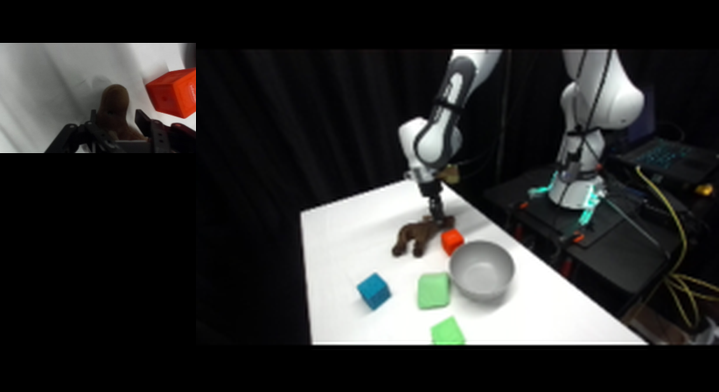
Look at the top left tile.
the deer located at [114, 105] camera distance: 13 centimeters
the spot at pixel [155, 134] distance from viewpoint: 9 centimeters
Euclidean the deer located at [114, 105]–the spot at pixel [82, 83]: 6 centimeters
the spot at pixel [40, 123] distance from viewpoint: 15 centimeters
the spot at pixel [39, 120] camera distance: 15 centimeters
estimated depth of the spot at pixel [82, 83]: 16 centimeters
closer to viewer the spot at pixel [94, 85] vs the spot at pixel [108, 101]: The spot at pixel [108, 101]
